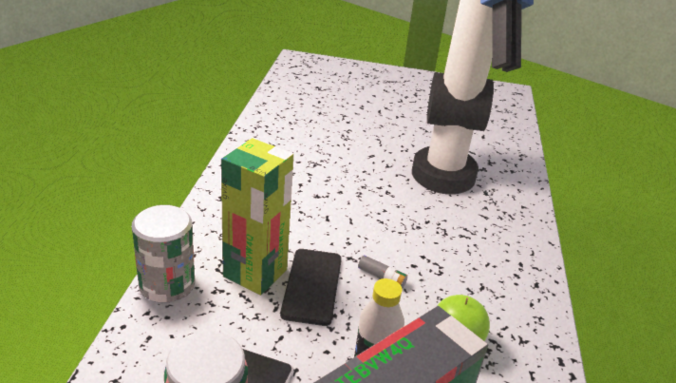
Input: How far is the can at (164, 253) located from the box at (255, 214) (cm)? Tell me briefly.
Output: Roughly 12.1 centimeters.
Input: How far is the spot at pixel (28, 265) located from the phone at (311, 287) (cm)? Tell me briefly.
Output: Roughly 153.1 centimeters.
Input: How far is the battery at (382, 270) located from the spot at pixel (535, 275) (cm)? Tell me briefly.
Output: Roughly 23.6 centimeters.
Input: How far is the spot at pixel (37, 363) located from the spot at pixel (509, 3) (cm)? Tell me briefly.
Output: Roughly 161.6 centimeters.
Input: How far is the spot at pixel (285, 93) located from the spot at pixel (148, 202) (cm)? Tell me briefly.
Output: Roughly 120.8 centimeters.
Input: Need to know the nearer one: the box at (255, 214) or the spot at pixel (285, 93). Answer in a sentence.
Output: The nearer one is the box at (255, 214).
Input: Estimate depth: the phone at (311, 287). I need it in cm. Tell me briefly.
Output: Estimated at 88.2 centimeters.
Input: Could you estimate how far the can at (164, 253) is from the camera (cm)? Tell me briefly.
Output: 79.3 centimeters or so.
